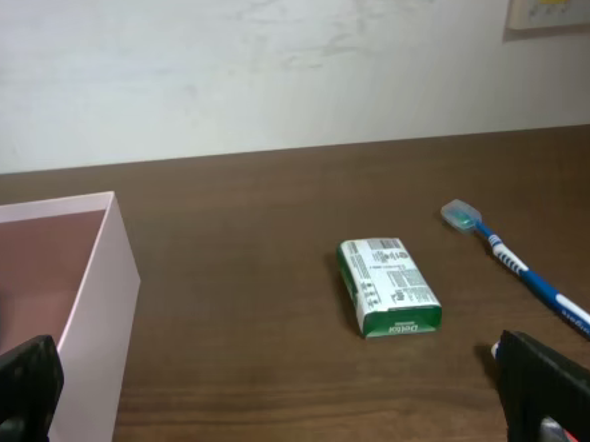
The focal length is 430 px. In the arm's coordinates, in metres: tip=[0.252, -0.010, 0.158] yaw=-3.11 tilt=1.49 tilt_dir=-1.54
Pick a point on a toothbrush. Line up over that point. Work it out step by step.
Toothbrush: at (462, 215)
Spot straight below the gripper: below the picture
Gap right in the picture ≈ 0.177 m
Gap up in the picture ≈ 0.295 m
Picture right, in the arm's axes = (cos(yaw), sin(yaw)) = (cos(-3.11), sin(-3.11)) = (-1.000, -0.032)
Picture up, in the arm's axes = (-sin(yaw), cos(yaw)) = (0.032, -1.000)
Move = gap right × picture right + gap up × picture up = 0.177 × (-1.000, -0.032) + 0.295 × (0.032, -1.000) = (-0.168, -0.301) m
New position = tip + move = (0.252, -0.010) + (-0.168, -0.301) = (0.084, -0.311) m
Length of the move = √((-0.168)² + (-0.301)²) = 0.345 m
Lined up to begin with (within 0.02 m)? 0.345 ≥ 0.02, so no
